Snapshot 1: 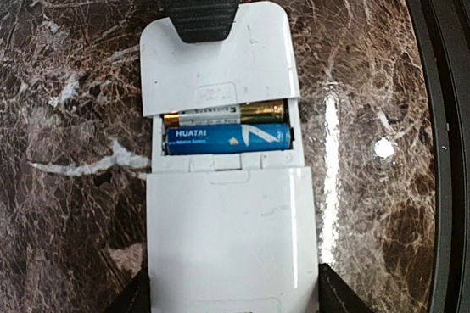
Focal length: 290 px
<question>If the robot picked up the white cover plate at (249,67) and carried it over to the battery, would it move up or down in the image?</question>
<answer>Down.</answer>
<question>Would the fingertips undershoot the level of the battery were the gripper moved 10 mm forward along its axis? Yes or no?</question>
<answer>Yes.</answer>
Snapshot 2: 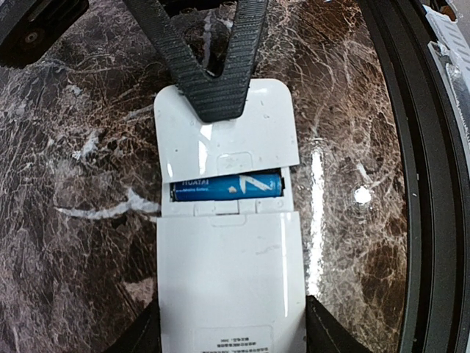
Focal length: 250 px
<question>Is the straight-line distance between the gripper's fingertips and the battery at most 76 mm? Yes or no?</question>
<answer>Yes.</answer>
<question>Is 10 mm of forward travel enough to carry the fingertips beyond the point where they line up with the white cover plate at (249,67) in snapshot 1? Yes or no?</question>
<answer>No.</answer>
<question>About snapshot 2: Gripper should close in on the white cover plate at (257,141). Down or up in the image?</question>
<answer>Up.</answer>
